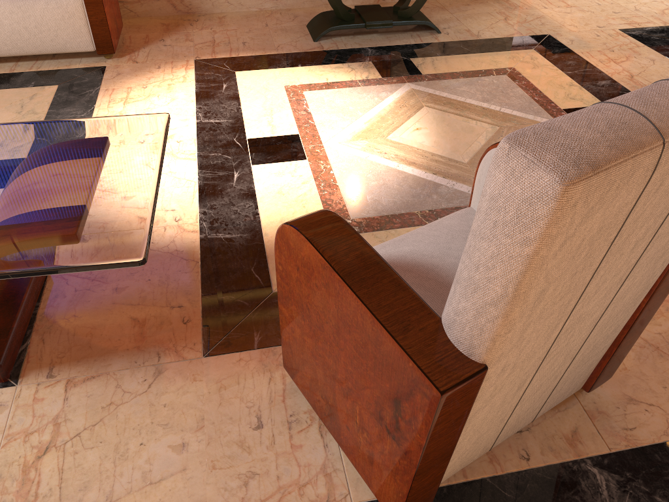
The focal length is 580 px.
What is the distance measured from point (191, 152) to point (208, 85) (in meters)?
0.72

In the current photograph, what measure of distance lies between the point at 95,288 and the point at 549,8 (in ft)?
12.5

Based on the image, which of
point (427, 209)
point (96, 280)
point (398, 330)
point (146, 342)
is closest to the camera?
point (398, 330)

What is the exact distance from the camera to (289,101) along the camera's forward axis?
3003 millimetres

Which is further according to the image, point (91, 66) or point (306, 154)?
point (91, 66)

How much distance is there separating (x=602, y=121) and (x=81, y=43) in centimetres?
329

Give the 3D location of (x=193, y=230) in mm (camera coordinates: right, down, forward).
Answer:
(-522, 10, 2138)

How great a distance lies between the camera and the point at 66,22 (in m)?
3.25

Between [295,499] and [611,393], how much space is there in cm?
89

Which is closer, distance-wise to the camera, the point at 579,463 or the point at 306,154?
the point at 579,463

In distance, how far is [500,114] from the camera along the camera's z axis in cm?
289

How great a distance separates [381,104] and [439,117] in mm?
314

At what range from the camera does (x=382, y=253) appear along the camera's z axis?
1.46m

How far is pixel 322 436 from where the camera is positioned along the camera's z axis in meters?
1.47

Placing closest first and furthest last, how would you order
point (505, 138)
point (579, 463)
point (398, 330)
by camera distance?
point (505, 138) < point (398, 330) < point (579, 463)

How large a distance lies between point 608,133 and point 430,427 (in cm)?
54

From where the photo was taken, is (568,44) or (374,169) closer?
(374,169)

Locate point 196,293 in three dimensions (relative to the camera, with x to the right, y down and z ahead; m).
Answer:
(-0.45, 0.21, 1.88)

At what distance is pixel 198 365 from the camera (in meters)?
1.65

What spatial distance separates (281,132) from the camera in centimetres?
274

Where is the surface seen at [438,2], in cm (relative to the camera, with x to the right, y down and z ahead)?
(78, -170, 437)

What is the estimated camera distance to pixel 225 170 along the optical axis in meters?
2.47

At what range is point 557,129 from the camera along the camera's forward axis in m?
0.74
